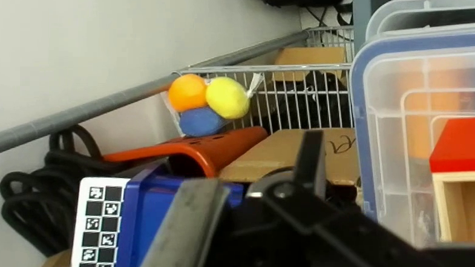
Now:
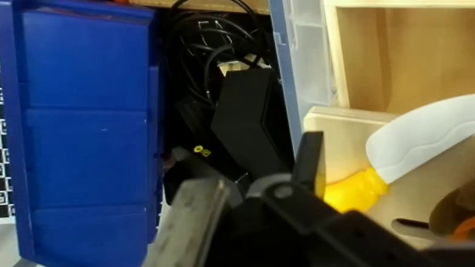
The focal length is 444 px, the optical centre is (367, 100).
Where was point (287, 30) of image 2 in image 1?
[375, 199]
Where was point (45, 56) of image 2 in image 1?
[154, 231]
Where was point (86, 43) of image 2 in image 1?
hidden
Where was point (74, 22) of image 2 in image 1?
hidden
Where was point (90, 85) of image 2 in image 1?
hidden
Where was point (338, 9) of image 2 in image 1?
[444, 183]
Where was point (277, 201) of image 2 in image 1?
on the gripper
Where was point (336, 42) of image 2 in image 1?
[442, 209]
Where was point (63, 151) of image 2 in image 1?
out of view
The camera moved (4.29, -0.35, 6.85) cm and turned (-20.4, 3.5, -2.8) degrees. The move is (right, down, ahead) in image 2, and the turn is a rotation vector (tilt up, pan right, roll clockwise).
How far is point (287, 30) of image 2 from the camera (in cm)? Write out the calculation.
Match in image 1: (375, 199)
Lens distortion: small
Without the rotation = (375, 199) rotated by (20.4, -3.5, 2.8) degrees = (347, 39)
Parallax in x = 347 - 287 = 60 px
Pixels from centre = 347 - 367 = -20 px
Depth = (focal length × move right - pixels from centre × move ahead) / parallax = (444 × 4.29 - (-20) × 6.85) / 60 = (1904.76 - (-137)) / 60 = 2041.76 / 60 = 34.0 cm
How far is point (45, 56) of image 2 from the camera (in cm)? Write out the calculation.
Match in image 1: (154, 231)
Lens distortion: small
Without the rotation = (154, 231) rotated by (20.4, -3.5, 2.8) degrees = (125, 60)
Parallax in x = 125 - 45 = 80 px
Pixels from centre = 125 - 367 = -242 px
Depth = (focal length × move right - pixels from centre × move ahead) / parallax = (444 × 4.29 - (-242) × 6.85) / 80 = (1904.76 - (-1657.7)) / 80 = 3562.46 / 80 = 44.5 cm
